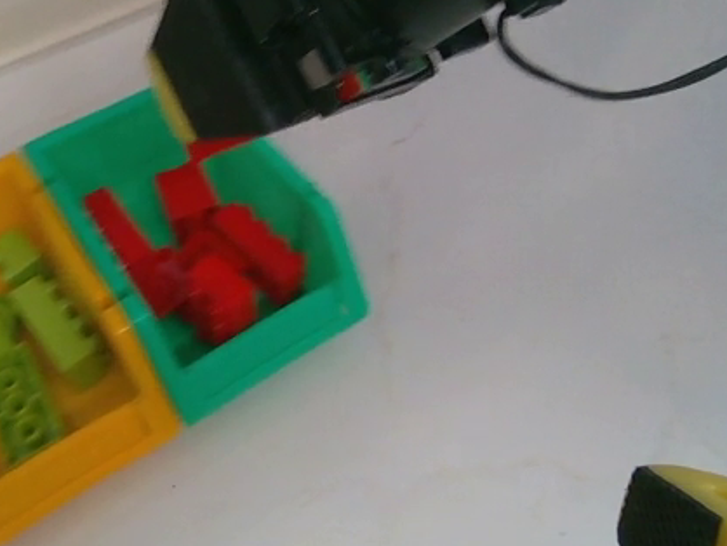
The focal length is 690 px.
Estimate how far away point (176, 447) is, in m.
0.371
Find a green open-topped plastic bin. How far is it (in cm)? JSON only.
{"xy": [120, 145], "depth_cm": 42.2}
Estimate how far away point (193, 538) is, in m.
0.345
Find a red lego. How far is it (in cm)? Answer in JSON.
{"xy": [186, 192], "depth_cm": 42.6}
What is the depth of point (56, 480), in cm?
32.6
